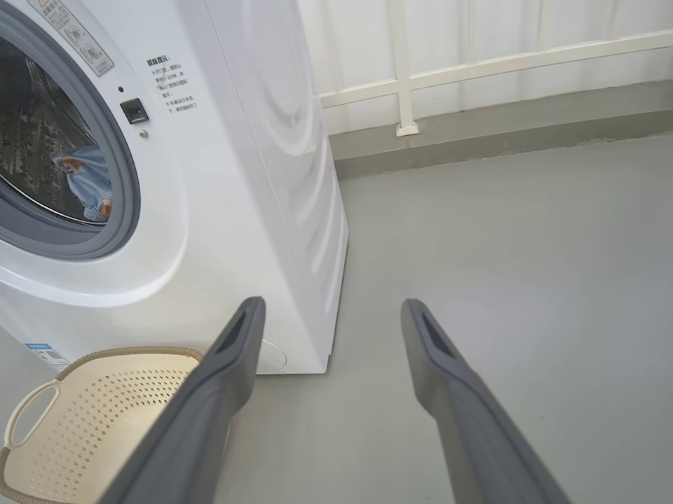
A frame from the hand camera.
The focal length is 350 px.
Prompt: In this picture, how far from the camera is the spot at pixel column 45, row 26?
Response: 291 mm

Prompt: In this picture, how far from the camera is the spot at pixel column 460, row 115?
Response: 1144 mm

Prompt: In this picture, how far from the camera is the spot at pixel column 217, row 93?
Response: 309 mm

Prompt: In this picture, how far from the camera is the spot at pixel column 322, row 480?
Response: 453 mm

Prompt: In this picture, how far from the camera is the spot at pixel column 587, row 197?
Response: 783 mm

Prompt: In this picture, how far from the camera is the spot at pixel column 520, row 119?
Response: 1021 mm

